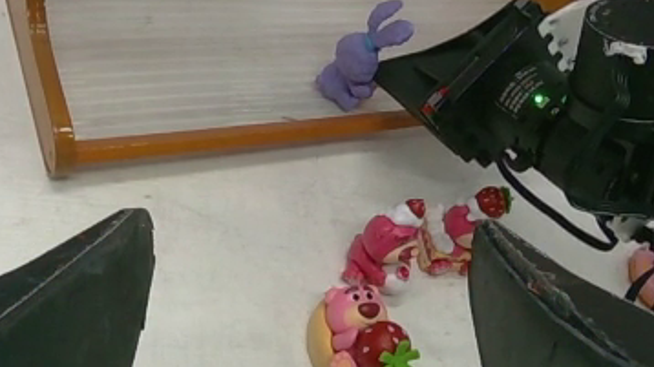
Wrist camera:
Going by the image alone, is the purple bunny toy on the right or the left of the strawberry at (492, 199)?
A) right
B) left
B
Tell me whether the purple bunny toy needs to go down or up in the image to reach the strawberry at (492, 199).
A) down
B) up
A
